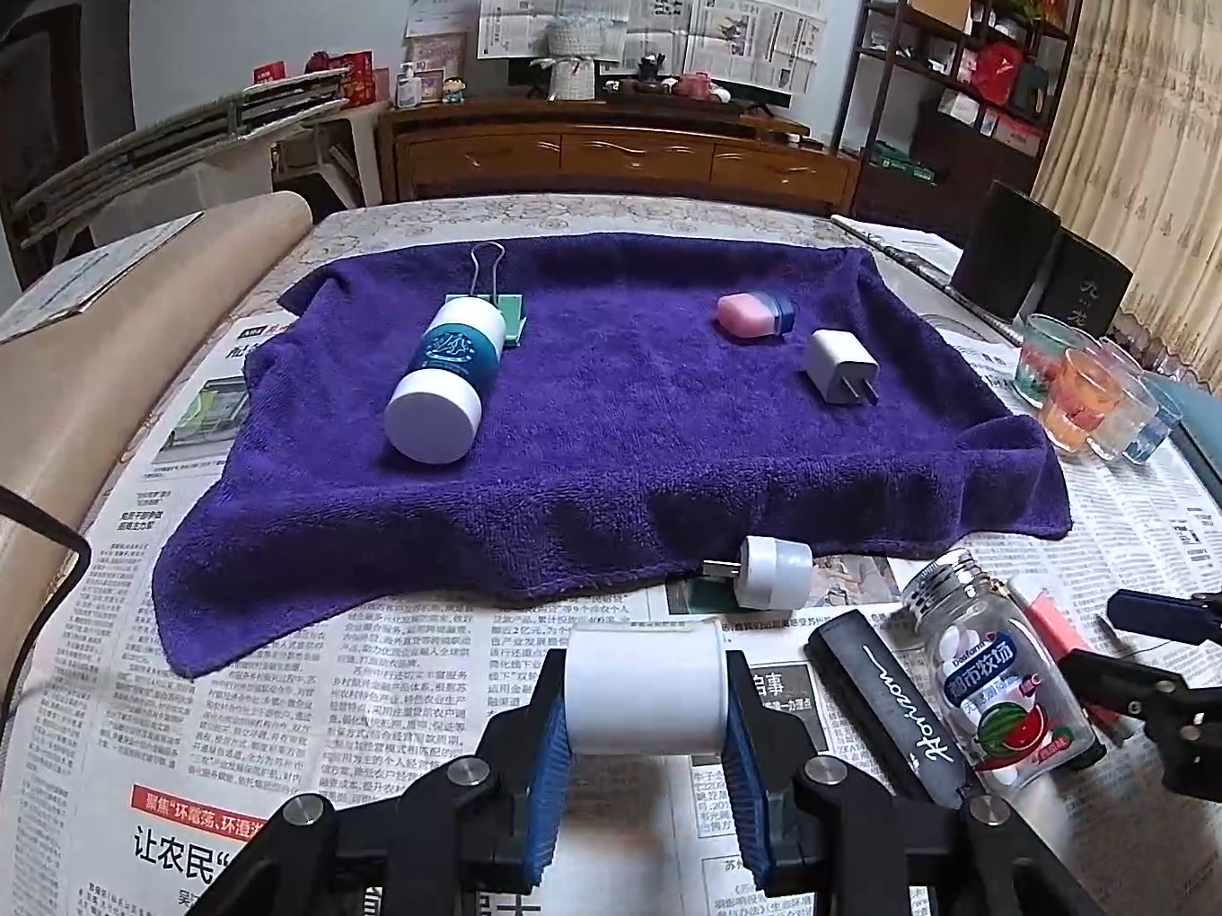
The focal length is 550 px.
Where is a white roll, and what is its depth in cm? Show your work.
Pixel: (640, 691)
Opposite edges: (564, 691), (727, 686)
Apparent size = √((727 - 564)² + (691 - 686)²) = 163 px
Real size ≈ 3.0 cm
Distance = focal length · real size / apparent size = 550 · 3.0 / 163 = 10.1 cm
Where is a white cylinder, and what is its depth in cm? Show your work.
Pixel: (775, 574)
Opposite edges: (770, 609), (777, 539)
Apparent size = √((777 - 770)² + (609 - 539)²) = 70 px
Real size ≈ 2.1 cm
Distance = focal length · real size / apparent size = 550 · 2.1 / 70 = 16.5 cm
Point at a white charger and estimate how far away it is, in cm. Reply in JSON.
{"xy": [839, 363], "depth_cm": 23.2}
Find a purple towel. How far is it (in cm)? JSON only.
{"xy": [640, 440], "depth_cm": 21.6}
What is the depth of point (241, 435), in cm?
15.4
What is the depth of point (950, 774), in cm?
12.9
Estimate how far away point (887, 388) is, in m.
0.267
